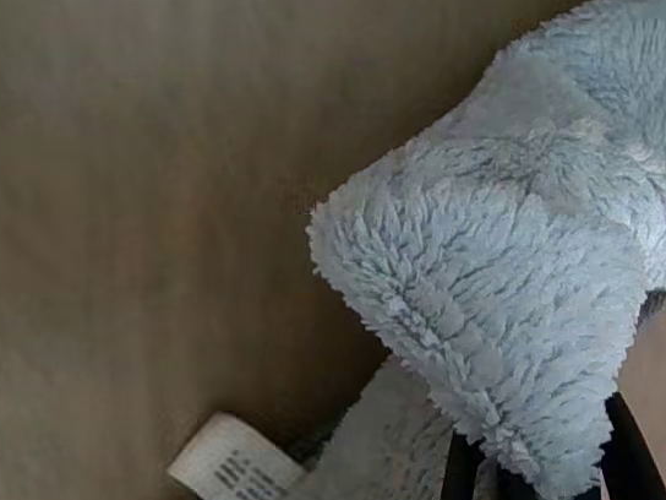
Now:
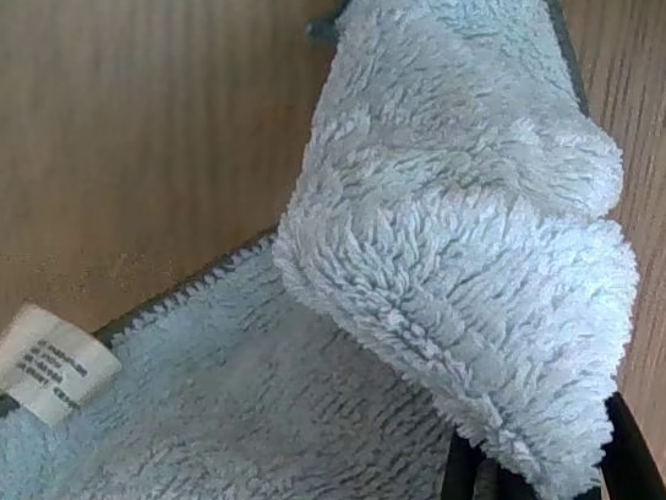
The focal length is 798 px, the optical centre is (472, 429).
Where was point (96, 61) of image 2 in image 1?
out of view
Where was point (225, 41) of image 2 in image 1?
out of view
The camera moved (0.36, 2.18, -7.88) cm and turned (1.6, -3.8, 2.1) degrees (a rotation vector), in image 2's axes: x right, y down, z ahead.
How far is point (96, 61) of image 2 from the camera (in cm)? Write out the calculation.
In image 1: out of view, so can't triangulate
Depth ~ 20.6 cm
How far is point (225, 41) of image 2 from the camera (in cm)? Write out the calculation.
In image 1: out of view, so can't triangulate
Depth ~ 22.0 cm
